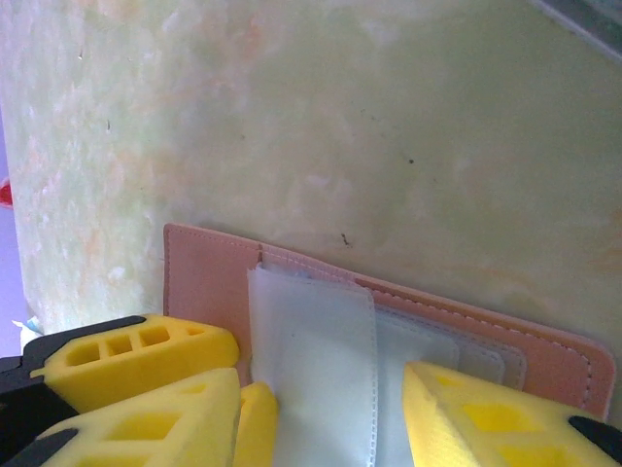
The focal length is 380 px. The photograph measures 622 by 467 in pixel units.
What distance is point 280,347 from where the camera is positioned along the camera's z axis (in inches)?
4.92

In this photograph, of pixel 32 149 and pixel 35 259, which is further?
pixel 35 259

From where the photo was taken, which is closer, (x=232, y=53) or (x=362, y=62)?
(x=362, y=62)

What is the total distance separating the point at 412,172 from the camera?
0.10m

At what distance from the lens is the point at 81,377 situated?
119mm

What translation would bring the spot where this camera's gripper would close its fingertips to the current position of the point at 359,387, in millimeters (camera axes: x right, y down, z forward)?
(11, 7, 15)

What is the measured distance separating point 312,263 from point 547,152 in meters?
0.07

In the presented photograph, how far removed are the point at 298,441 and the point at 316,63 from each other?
0.385ft

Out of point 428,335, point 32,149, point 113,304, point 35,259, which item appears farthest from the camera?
point 35,259

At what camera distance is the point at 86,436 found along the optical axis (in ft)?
0.20

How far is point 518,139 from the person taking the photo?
7.9cm

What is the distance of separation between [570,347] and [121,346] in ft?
0.45

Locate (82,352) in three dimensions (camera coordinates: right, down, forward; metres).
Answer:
(-0.081, 0.042, 0.132)

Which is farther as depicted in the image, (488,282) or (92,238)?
(92,238)

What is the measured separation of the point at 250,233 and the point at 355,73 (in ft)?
0.22

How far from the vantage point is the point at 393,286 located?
0.10m

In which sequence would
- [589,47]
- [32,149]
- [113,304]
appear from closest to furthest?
[589,47], [113,304], [32,149]

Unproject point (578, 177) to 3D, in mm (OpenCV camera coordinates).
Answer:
(51, -11, 73)

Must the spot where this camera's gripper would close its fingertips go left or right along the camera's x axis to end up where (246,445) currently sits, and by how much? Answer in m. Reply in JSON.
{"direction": "left", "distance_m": 0.021}

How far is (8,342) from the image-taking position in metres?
0.50

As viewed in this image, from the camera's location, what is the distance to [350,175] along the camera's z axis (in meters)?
0.11

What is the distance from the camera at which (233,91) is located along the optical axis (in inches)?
5.53

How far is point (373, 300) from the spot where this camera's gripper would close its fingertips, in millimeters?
27

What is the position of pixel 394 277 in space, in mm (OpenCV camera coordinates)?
(22, 12, 103)

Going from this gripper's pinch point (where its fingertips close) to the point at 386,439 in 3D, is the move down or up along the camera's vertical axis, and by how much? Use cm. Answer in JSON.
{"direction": "down", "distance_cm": 2.0}

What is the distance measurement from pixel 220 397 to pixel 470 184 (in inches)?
2.82

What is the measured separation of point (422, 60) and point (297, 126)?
0.04 m
